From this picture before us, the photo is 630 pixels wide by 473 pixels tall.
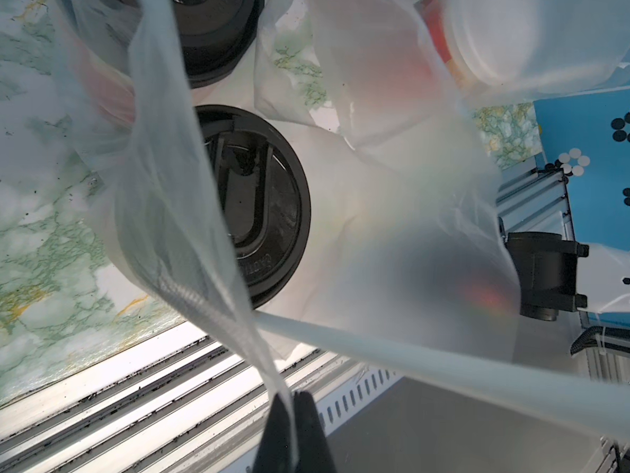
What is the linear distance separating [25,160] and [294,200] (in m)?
0.223

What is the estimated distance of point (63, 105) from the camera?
0.831 feet

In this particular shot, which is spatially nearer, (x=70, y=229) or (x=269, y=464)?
(x=269, y=464)

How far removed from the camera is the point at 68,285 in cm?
26.5

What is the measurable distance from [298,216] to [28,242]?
0.727 ft

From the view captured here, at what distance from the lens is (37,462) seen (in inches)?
10.34

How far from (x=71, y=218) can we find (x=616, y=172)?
792mm

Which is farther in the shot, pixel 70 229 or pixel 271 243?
pixel 70 229

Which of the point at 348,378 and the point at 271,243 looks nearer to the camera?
the point at 271,243

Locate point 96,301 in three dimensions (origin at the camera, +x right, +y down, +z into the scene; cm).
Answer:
(-17.7, 4.8, 27.7)

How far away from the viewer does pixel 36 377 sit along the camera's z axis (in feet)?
0.846

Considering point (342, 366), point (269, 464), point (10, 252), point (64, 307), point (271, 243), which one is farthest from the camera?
point (342, 366)

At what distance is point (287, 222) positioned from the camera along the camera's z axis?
167mm

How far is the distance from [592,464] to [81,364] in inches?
37.57

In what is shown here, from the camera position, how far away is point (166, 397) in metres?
0.314

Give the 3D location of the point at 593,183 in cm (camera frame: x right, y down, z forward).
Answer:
(48.8, -9.0, 67.0)

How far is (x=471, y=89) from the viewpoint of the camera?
290 millimetres

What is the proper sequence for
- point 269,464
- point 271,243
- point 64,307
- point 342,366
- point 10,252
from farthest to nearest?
point 342,366 → point 64,307 → point 10,252 → point 271,243 → point 269,464

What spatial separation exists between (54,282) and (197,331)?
0.410ft

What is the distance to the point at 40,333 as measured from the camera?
25.7 cm

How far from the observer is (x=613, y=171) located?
2.100 ft

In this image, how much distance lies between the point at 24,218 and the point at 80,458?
0.598 feet

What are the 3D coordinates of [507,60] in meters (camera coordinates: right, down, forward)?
(0.135, -0.118, 0.257)
